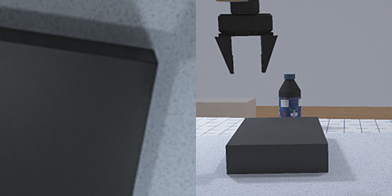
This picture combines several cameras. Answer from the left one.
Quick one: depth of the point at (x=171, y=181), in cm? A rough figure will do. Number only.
33
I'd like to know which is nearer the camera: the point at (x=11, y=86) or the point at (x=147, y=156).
point at (x=11, y=86)
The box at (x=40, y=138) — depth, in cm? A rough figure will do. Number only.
26
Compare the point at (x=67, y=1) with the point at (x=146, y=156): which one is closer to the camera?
point at (x=67, y=1)
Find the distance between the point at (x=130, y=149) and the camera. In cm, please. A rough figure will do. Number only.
26
